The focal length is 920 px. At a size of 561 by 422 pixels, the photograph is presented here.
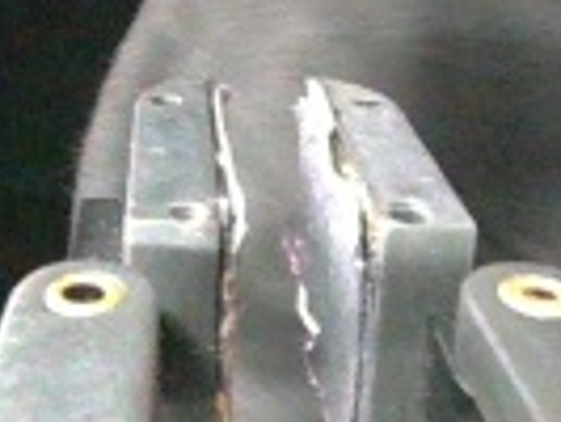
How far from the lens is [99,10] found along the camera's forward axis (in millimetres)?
1182

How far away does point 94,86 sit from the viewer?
1209 millimetres

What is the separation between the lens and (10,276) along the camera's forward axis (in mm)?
1240

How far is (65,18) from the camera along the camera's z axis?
3.809 feet

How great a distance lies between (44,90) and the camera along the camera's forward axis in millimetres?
1178
